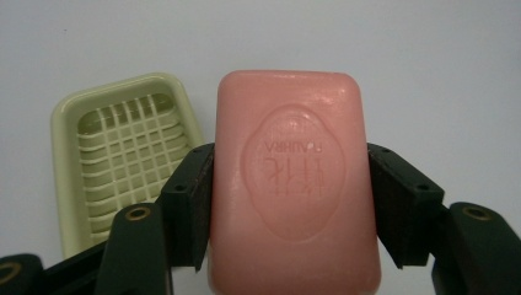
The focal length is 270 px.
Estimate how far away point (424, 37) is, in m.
0.272
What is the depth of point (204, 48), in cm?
24.4
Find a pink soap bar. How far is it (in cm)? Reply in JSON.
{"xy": [294, 184], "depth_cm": 7.9}
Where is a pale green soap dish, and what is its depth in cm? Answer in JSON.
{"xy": [119, 160], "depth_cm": 17.5}
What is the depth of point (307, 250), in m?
0.075
